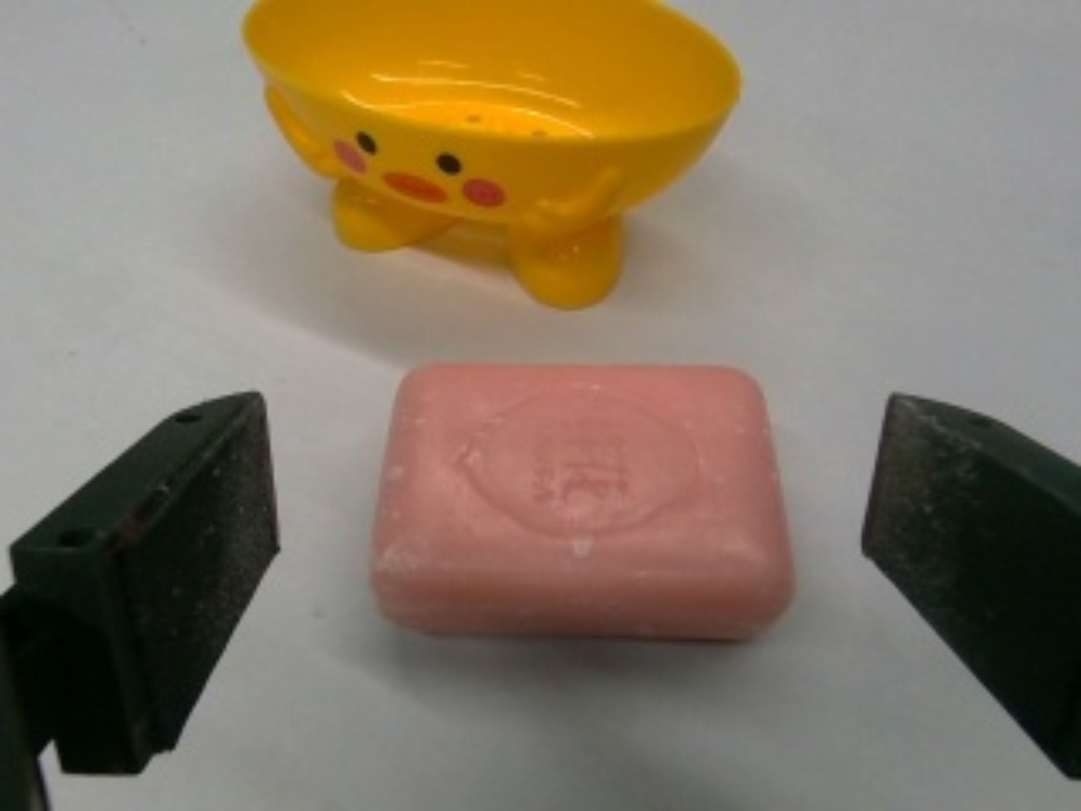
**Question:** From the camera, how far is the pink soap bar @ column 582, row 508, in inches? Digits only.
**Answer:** 5.3

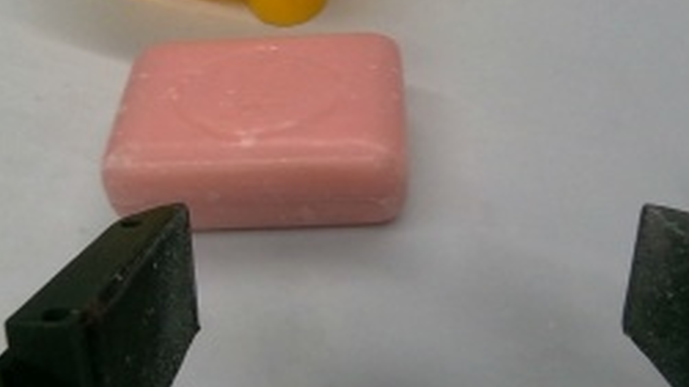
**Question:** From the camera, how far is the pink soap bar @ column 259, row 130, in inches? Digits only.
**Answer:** 5.8

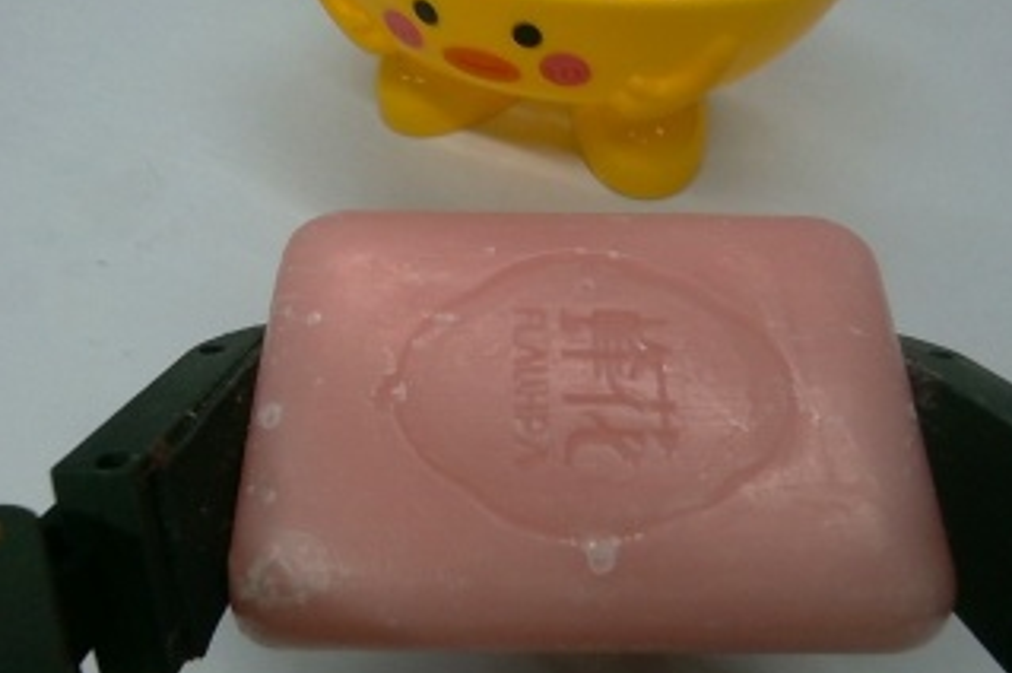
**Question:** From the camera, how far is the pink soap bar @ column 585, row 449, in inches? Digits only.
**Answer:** 2.8

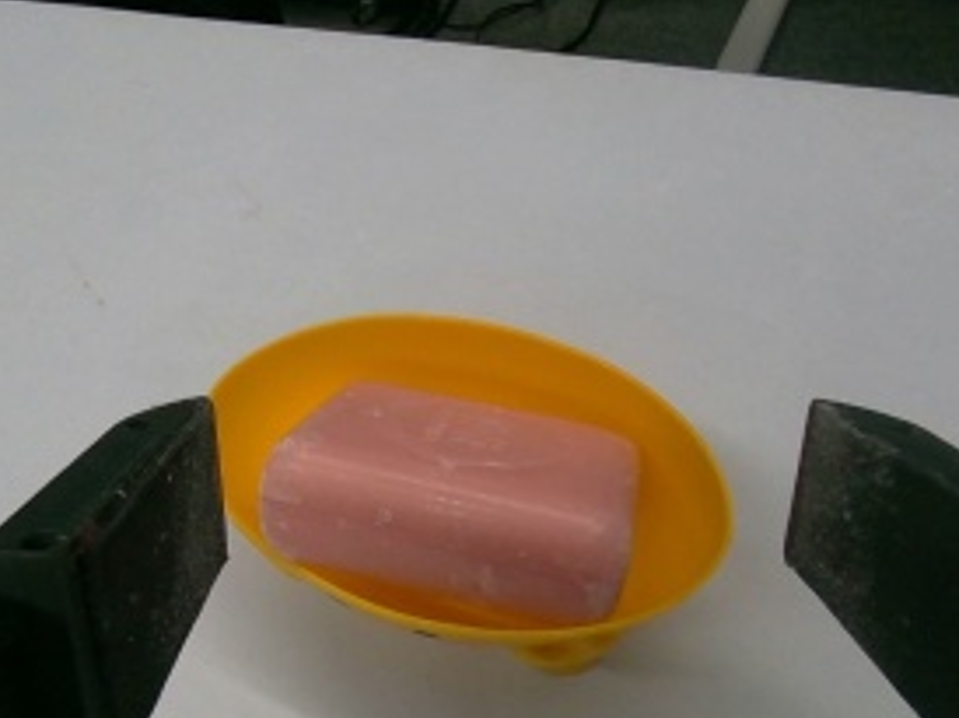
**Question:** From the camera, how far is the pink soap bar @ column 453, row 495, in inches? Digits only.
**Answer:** 5.9

